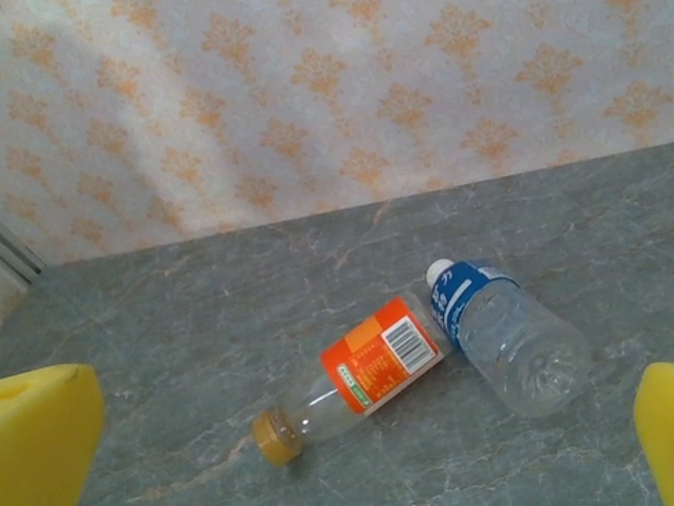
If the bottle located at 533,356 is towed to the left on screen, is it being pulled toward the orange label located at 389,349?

yes

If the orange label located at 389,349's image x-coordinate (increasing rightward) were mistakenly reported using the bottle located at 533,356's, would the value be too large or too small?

too large

